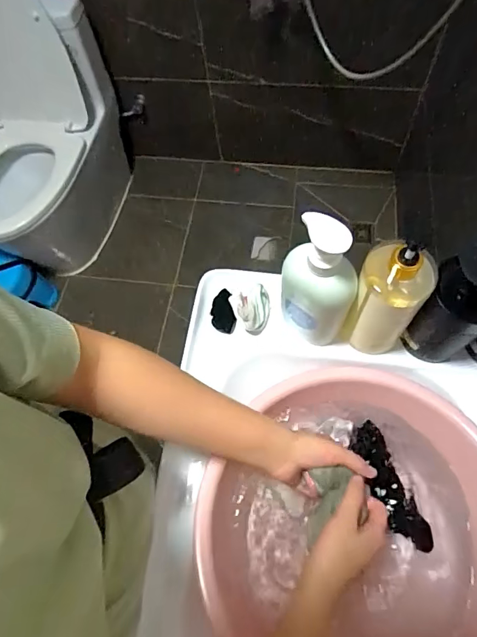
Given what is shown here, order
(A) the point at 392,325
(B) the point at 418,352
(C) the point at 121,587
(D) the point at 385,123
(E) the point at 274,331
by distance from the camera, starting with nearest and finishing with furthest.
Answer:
1. (C) the point at 121,587
2. (A) the point at 392,325
3. (B) the point at 418,352
4. (E) the point at 274,331
5. (D) the point at 385,123

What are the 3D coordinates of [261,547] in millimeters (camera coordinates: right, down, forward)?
(32, 281, 543)

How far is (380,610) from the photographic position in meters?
0.499

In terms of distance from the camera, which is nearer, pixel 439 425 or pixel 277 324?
pixel 439 425

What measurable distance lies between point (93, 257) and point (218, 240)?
520mm

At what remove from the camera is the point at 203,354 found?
0.599m

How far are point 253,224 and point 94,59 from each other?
825 mm

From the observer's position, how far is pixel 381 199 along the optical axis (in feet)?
5.619

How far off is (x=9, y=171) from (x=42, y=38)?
0.483 metres

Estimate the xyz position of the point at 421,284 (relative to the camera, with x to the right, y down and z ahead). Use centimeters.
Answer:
(19.3, -3.7, 43.4)

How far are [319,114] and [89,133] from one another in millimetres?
819

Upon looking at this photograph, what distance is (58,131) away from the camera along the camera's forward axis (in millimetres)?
1453

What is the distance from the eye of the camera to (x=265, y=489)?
0.535m

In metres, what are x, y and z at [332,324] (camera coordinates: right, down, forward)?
(0.121, 0.005, 0.532)

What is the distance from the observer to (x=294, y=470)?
1.503 ft

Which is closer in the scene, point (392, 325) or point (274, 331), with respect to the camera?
point (392, 325)

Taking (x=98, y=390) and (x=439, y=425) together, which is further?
(x=439, y=425)

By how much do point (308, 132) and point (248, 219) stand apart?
1.372 feet

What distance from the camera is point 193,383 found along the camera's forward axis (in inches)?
16.11

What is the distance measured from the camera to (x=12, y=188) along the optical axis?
5.194ft

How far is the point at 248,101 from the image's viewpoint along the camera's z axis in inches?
60.66

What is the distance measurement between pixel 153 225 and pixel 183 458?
4.759ft

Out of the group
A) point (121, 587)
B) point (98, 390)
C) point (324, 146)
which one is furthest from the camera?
point (324, 146)
